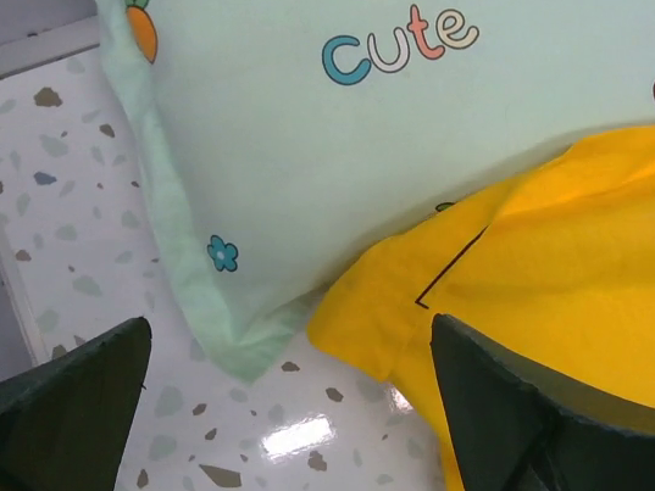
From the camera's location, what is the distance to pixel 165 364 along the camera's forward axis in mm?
339

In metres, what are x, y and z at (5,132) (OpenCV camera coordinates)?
(-0.234, -0.082, 0.336)

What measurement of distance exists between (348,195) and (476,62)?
102 mm

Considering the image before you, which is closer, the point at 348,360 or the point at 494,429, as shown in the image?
the point at 494,429

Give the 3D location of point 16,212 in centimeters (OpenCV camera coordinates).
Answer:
(-22.5, -2.4, 33.6)

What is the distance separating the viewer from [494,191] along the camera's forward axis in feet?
0.879

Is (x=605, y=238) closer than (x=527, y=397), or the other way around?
(x=527, y=397)

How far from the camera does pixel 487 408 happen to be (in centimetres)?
10.4

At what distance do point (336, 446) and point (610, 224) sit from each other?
0.767 feet

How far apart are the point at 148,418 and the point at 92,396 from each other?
26.0 centimetres

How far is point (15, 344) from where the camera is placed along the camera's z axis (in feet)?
1.093

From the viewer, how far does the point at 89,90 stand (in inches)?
13.40

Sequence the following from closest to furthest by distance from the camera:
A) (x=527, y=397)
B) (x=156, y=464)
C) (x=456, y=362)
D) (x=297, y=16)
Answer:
1. (x=527, y=397)
2. (x=456, y=362)
3. (x=297, y=16)
4. (x=156, y=464)

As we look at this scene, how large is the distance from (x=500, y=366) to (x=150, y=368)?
29.6 cm

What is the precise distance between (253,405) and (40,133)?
250mm

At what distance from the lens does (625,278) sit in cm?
26.6

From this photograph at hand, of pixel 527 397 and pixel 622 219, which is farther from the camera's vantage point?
pixel 622 219

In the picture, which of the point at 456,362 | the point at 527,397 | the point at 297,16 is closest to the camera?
the point at 527,397

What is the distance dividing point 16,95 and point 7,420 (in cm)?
34.3

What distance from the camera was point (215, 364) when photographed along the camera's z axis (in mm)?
342

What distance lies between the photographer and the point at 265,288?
0.943 feet

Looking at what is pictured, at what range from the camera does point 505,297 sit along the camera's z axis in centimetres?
26.9

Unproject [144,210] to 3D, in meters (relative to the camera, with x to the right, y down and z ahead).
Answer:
(-0.133, -0.026, 0.341)
